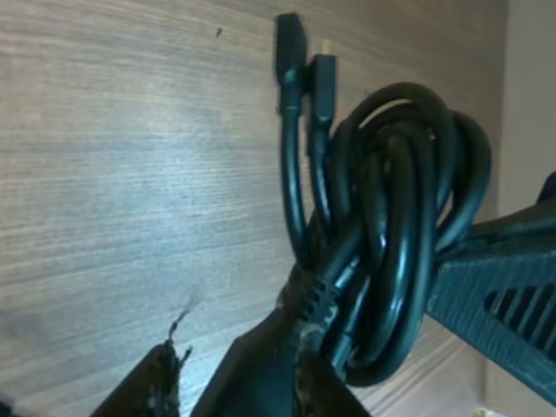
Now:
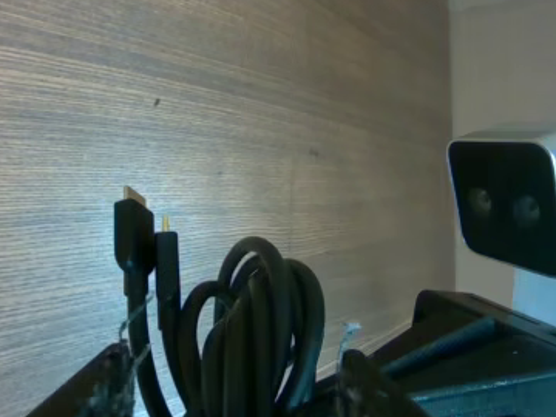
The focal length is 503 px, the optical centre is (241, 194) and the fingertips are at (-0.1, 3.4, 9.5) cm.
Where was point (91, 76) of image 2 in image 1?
[156, 1]
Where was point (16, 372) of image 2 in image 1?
[85, 294]
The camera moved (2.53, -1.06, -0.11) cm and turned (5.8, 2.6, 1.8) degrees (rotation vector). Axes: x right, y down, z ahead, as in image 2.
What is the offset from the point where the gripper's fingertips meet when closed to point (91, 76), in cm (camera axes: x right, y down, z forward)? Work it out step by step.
Match in image 1: (156, 1)
Lens distortion: small
Without the rotation = (156, 1) rotated by (-5.8, -2.6, -1.8) degrees = (130, 59)
Shift in x = 130 - 91 = 39 px
Pixels from centre = 130 - 241 = -111 px
Depth = (focal length * move right - pixels from centre * move ahead) / shift = (503 * 2.53 - (-111) * (-0.11)) / 39 = (1272.59 - 12.21) / 39 = 1260.38 / 39 = 32.3 cm
Right of the camera = (x - centre x) * depth / focal length = (91 - 241) * 32.3 / 503 = -9.6 cm
Down from the camera = (y - centre y) * depth / focal length = (76 - 194) * 32.3 / 503 = -7.6 cm
From the fingertips = (right, down, depth) - fingertips = (-9.6, -7.6, 32.3) - (-0.1, 3.4, 9.5) = (-9.5, -11.0, 22.8) cm
Between the fingers? no
